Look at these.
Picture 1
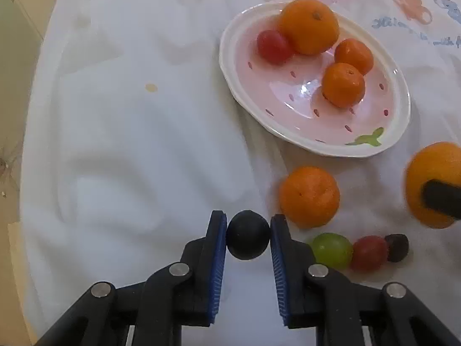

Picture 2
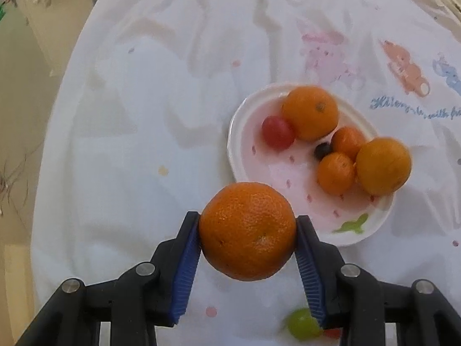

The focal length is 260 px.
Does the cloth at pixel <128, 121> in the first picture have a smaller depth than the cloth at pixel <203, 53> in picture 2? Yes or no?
yes

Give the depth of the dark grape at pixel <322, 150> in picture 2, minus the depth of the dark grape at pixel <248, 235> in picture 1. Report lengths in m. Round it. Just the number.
0.17

